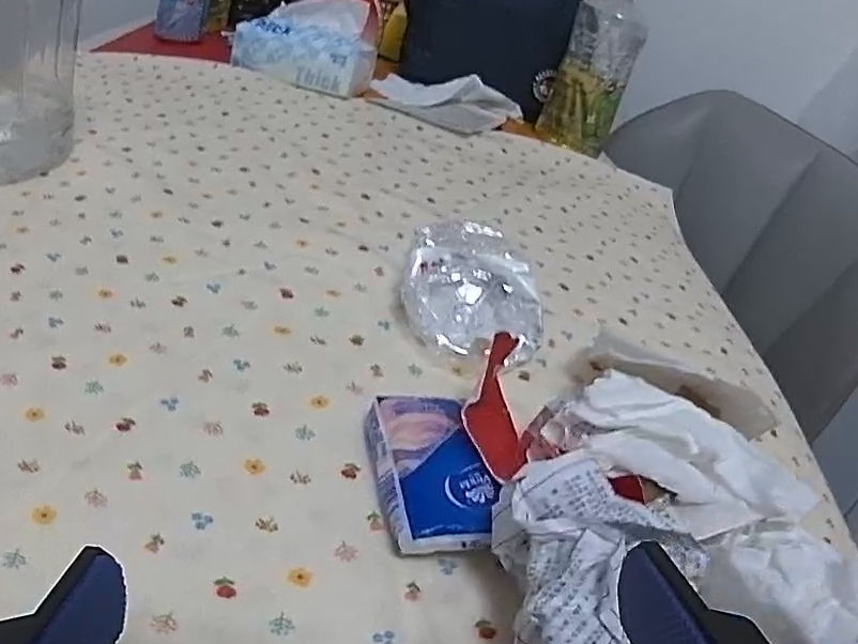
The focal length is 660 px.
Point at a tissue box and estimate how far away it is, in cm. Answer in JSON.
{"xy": [435, 490], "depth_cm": 22.9}
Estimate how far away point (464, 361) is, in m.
0.330
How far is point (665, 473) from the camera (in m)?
0.225
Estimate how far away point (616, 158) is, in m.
0.821
